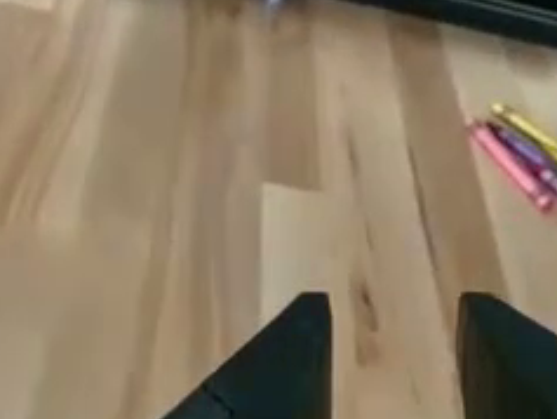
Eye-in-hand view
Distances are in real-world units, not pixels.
The spot at pixel [233, 48] and the spot at pixel [38, 326] are 233 mm apart.
The camera sees the spot at pixel [544, 286] at a depth of 402 mm.
The picture puts the spot at pixel [48, 340] at a depth of 316 mm.
The picture puts the spot at pixel [38, 326] at a depth of 319 mm.
In this image, the depth of the spot at pixel [233, 48] is roughly 484 mm.
The range from the camera to the spot at pixel [400, 413] is 329 mm.
The 3D distance between the spot at pixel [149, 213] and the spot at pixel [412, 302] comes to 136 mm.
Looking through the camera, the spot at pixel [149, 213] is about 375 mm away.
